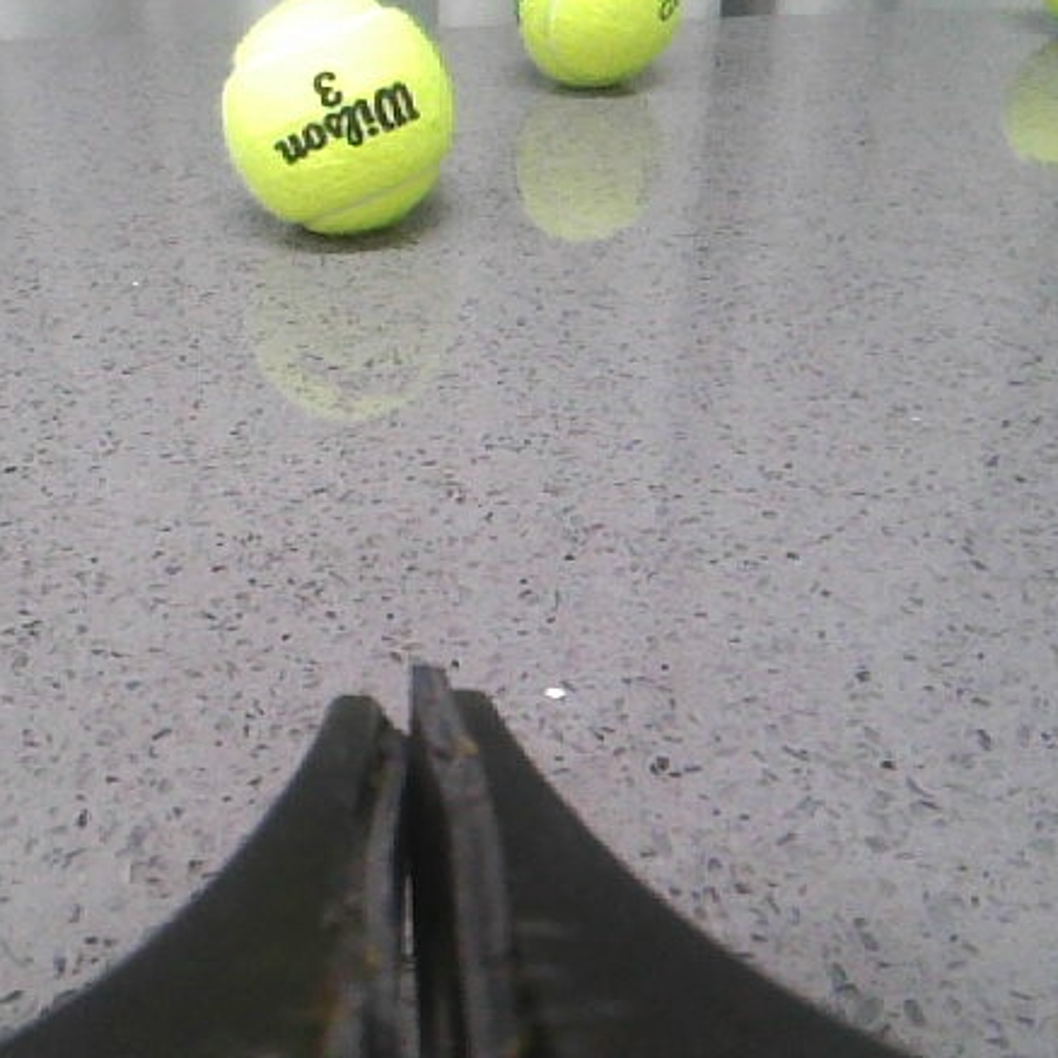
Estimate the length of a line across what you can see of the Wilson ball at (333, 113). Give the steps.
Actual size ≈ 6.6 cm
Edge pixels: (223, 113), (452, 113)
Size in pixels = 452 - 223 = 229 px
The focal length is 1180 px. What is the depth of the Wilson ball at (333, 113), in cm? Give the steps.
Depth = focal length * actual size / size in pixels = 1180 * 6.6 / 229 = 34.0 cm
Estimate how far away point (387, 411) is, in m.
0.274
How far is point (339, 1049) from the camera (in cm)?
6.2
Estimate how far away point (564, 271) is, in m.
0.339
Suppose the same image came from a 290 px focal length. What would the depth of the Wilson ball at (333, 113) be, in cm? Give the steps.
Depth = focal length * actual size / size in pixels = 290 * 6.6 / 229 = 8.4 cm
